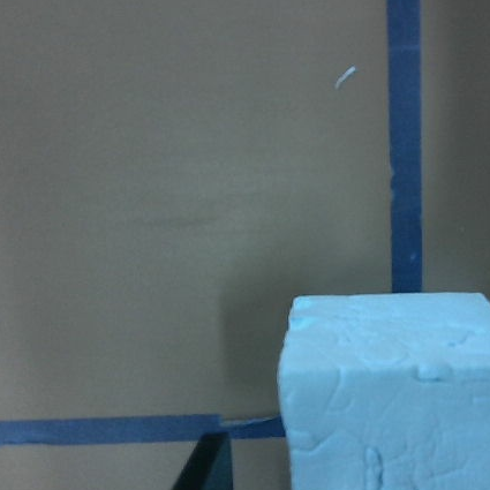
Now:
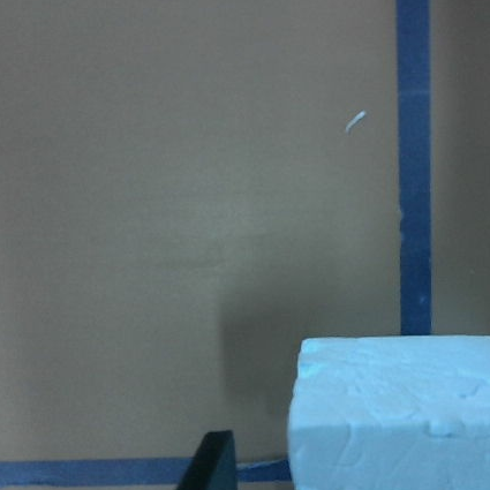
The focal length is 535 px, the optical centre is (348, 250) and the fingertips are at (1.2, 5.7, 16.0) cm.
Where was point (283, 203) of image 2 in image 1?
[273, 161]
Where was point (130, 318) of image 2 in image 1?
[123, 278]
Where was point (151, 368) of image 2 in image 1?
[145, 328]
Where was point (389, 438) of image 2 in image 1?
[378, 382]
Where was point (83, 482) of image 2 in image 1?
[78, 441]
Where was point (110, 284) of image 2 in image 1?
[101, 243]
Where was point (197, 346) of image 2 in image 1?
[191, 308]
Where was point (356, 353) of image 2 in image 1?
[347, 309]
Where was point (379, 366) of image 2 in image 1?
[370, 319]
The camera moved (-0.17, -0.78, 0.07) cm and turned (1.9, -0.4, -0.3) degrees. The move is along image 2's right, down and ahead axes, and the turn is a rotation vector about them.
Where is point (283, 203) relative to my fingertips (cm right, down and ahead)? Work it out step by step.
Match in image 1: (273, 161)
Lens distortion: small
Without the rotation = (273, 161) rotated by (-1.9, 0.4, 0.3) degrees = (278, 179)
Shift in y = 179 - 203 = -24 px
Pixels from centre = 179 - 250 = -71 px
Depth = (focal length * move down - pixels from centre * move ahead) / shift = (535 * (-0.78) - (-71) * 0.07) / (-24) = (-417.3 - (-4.97)) / (-24) = -412.33 / (-24) = 17.2 cm
Right of the camera = (x - centre x) * depth / focal length = (283 - 348) * 17.2 / 535 = -2.1 cm
Down from the camera = (y - centre y) * depth / focal length = (203 - 250) * 17.2 / 535 = -1.5 cm
From the fingertips = (right, down, depth) - fingertips = (-2.1, -1.5, 17.2) - (1.2, 5.7, 16.0) = (-3.3, -7.2, 1.2) cm
If I closed now, would that point be between the fingertips? no
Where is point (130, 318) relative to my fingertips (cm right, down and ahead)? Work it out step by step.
Match in image 1: (123, 278)
Lens distortion: small
Without the rotation = (123, 278) rotated by (-1.9, 0.4, 0.3) degrees = (127, 295)
Shift in y = 295 - 318 = -23 px
Pixels from centre = 295 - 250 = 45 px
Depth = (focal length * move down - pixels from centre * move ahead) / shift = (535 * (-0.78) - 45 * 0.07) / (-23) = (-417.3 - 3.15) / (-23) = -420.45 / (-23) = 18.3 cm
Right of the camera = (x - centre x) * depth / focal length = (130 - 348) * 18.3 / 535 = -7.5 cm
Down from the camera = (y - centre y) * depth / focal length = (318 - 250) * 18.3 / 535 = 2.3 cm
From the fingertips = (right, down, depth) - fingertips = (-7.5, 2.3, 18.3) - (1.2, 5.7, 16.0) = (-8.7, -3.4, 2.3) cm
If I closed now, would that point be between the fingertips? no
